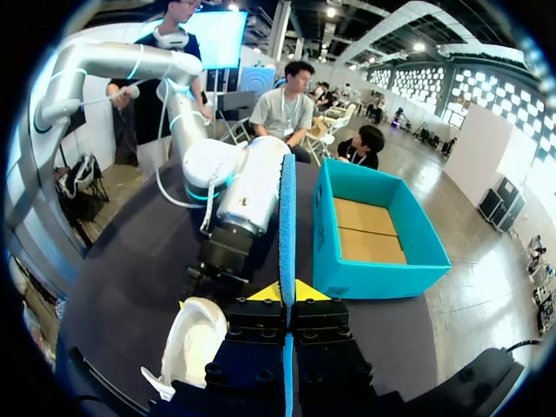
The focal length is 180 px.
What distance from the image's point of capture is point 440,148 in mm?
4960

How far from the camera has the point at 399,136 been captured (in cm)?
540.2

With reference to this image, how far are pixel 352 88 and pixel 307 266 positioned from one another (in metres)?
7.665

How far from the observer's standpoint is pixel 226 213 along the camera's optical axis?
288 millimetres

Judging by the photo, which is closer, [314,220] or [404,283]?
[404,283]

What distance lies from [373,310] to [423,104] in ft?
26.098

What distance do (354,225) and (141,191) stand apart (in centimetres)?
74.2

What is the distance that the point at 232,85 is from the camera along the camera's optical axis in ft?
11.188

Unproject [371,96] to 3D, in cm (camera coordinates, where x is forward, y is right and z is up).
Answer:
(562.6, 319.3, 459.5)

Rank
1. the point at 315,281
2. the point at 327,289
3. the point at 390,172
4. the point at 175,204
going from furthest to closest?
the point at 390,172 → the point at 175,204 → the point at 315,281 → the point at 327,289

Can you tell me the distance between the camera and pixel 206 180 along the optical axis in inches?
12.02

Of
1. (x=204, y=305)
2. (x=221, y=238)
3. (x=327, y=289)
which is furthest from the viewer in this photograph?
(x=327, y=289)

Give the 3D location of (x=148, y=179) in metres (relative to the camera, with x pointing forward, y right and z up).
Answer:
(0.550, -0.558, 0.134)

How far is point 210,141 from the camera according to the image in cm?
31.6

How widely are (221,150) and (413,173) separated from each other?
415.9 cm

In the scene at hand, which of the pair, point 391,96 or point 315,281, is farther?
point 391,96

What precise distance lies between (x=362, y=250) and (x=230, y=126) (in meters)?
2.790

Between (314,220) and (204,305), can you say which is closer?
(204,305)

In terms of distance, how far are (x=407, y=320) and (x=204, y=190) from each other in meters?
0.550

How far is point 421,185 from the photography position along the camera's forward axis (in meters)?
2.939

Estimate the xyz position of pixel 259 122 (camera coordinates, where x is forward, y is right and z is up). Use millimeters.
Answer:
(1343, -251, 735)

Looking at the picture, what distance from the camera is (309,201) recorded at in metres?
0.594

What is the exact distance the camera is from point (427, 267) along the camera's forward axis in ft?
0.903
